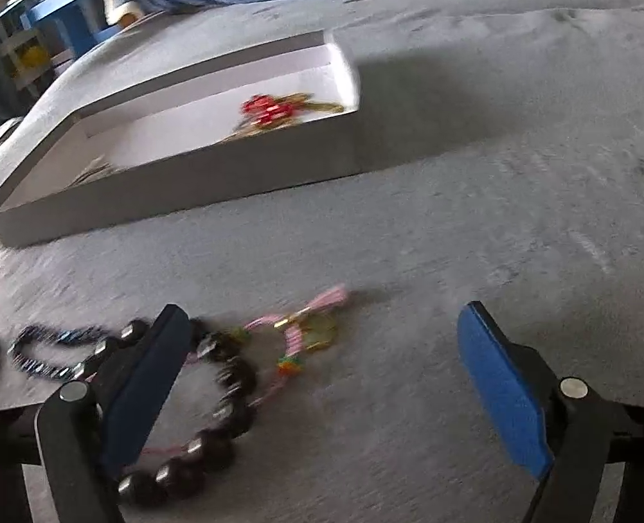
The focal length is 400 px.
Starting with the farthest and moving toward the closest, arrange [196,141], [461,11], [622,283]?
[461,11], [196,141], [622,283]

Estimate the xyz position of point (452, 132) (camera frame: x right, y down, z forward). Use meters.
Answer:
(0.079, -0.076, 0.221)

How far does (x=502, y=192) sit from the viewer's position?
0.174 m

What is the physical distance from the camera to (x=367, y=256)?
0.551ft

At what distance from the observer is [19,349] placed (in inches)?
6.64

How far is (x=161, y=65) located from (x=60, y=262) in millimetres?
449

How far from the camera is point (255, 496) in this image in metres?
0.105

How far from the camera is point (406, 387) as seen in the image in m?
0.121

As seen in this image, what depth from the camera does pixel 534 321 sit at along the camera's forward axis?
0.124m

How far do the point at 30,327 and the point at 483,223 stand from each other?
0.240m

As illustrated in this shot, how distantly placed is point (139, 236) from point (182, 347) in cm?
13.2

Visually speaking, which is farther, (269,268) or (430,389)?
(269,268)

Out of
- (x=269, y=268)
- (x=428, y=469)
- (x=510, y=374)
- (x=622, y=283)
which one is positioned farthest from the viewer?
(x=269, y=268)

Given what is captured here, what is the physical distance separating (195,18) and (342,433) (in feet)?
3.285

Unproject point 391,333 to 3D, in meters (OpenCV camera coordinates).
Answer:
(0.025, 0.026, 0.138)

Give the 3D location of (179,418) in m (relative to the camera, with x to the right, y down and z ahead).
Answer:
(-0.051, 0.059, 0.131)

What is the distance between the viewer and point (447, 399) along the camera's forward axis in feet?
0.376

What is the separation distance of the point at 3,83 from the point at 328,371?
235.2 cm

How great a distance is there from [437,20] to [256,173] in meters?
0.368

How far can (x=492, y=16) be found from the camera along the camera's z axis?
1.279ft

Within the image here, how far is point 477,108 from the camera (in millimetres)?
234

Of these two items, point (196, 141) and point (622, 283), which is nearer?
point (622, 283)

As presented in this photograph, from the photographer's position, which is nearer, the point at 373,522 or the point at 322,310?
the point at 373,522
